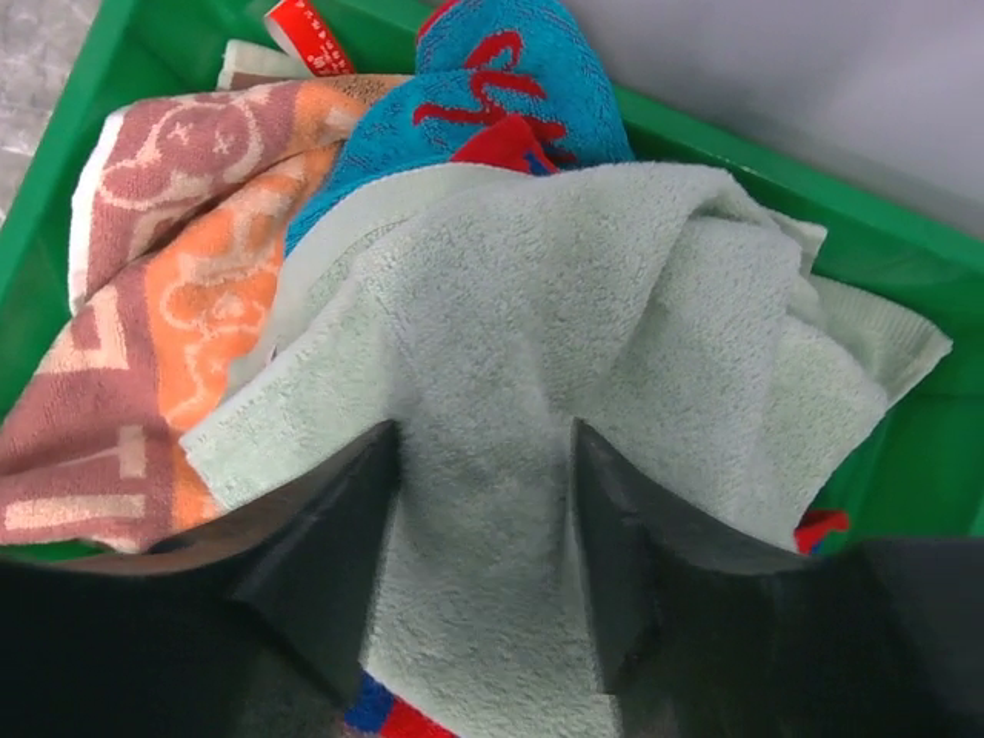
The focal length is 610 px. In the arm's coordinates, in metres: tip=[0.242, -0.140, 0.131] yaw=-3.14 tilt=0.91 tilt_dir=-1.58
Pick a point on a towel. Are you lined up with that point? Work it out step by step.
Towel: pixel (637, 300)
Where the gripper would land if it went straight down: (482, 441)
Error right in the picture ~ 0.036 m
Error up in the picture ~ 0.034 m
Picture right, in the arm's axes = (cos(yaw), sin(yaw)) = (cos(-3.14), sin(-3.14)) = (-1.000, -0.002)
Picture up, in the arm's axes = (-sin(yaw), cos(yaw)) = (0.002, -1.000)
Move = error right * picture right + error up * picture up = 0.036 * (-1.000, -0.002) + 0.034 * (0.002, -1.000) = (-0.036, -0.034) m
New position = tip + move = (0.242, -0.140) + (-0.036, -0.034) = (0.206, -0.174) m
Length of the move = sqrt((-0.036)**2 + (-0.034)**2) = 0.050 m
Lined up (within 0.02 m)? 0.050 >= 0.02, so no
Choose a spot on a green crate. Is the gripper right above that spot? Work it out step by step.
Green crate: pixel (914, 480)
Where the gripper would land if it went straight down: (482, 441)
Error right in the picture ~ 0.181 m
Error up in the picture ~ -0.025 m
Picture right, in the arm's axes = (cos(yaw), sin(yaw)) = (cos(-3.14), sin(-3.14)) = (-1.000, -0.002)
Picture up, in the arm's axes = (-sin(yaw), cos(yaw)) = (0.002, -1.000)
Move = error right * picture right + error up * picture up = 0.181 * (-1.000, -0.002) + (-0.025) * (0.002, -1.000) = (-0.181, 0.025) m
New position = tip + move = (0.242, -0.140) + (-0.181, 0.025) = (0.061, -0.115) m
Length of the move = sqrt((-0.181)**2 + 0.025**2) = 0.183 m
Lined up (within 0.02 m)? 0.183 >= 0.02, so no
